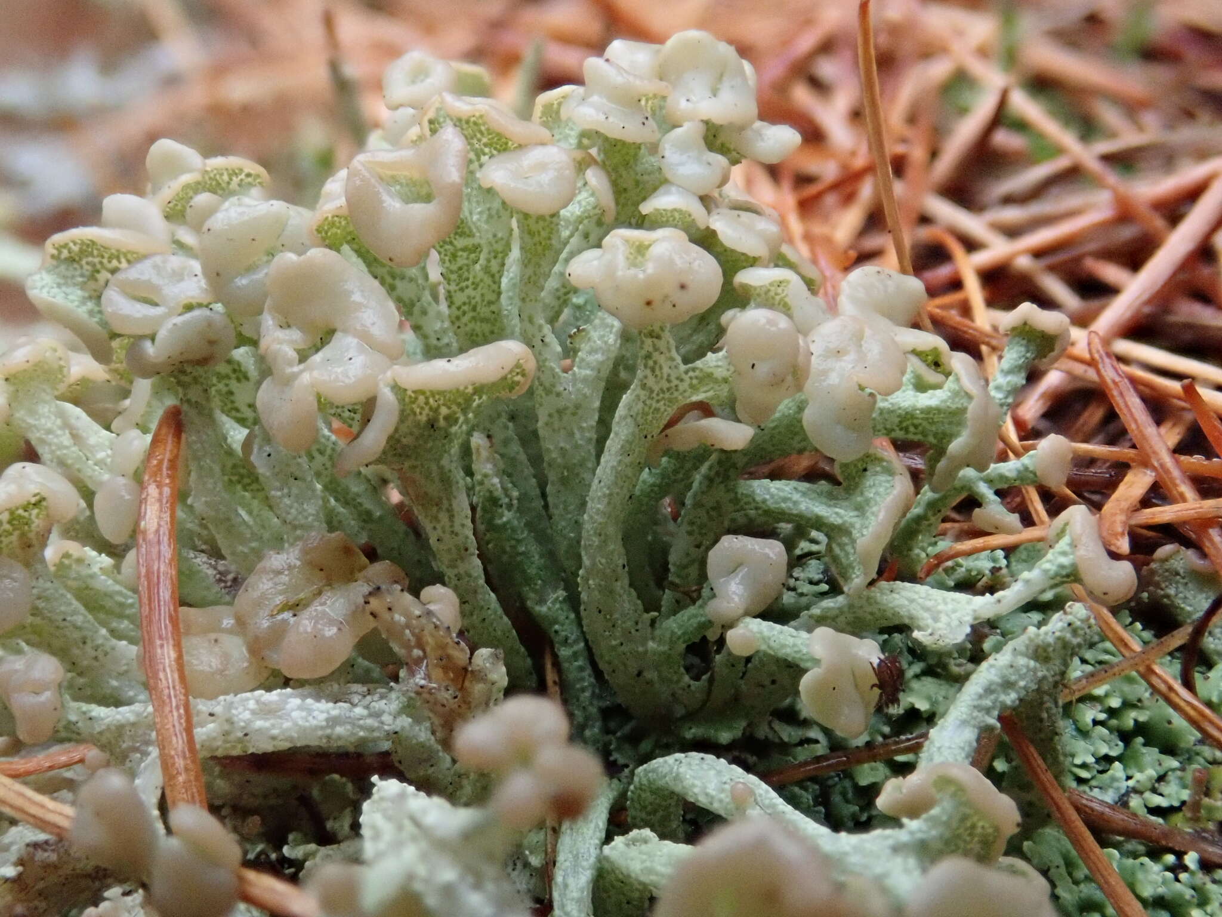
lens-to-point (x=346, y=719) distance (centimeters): 4.1
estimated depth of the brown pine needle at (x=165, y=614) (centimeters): 4.2
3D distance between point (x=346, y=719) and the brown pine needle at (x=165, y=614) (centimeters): 0.6
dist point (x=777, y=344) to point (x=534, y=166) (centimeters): 0.9
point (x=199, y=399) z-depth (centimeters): 4.4
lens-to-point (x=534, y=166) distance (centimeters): 4.1
